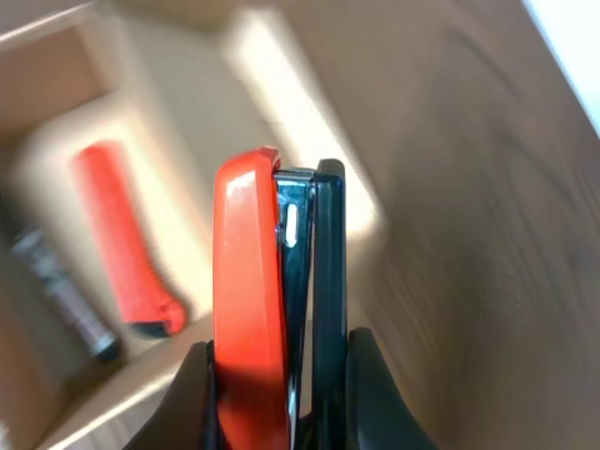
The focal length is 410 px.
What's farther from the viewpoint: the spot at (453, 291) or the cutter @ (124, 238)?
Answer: spot at (453, 291)
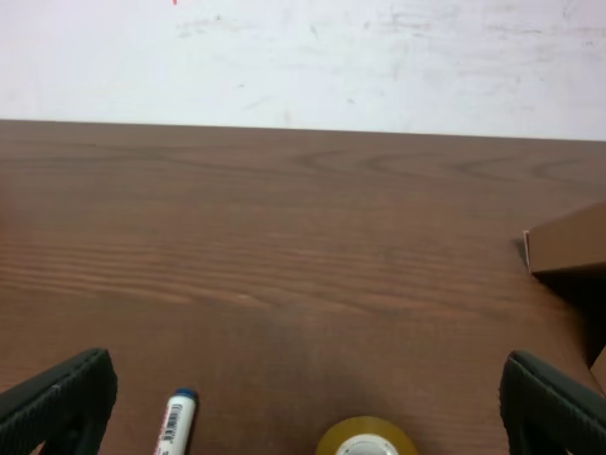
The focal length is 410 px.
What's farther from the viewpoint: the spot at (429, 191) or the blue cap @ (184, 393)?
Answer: spot at (429, 191)
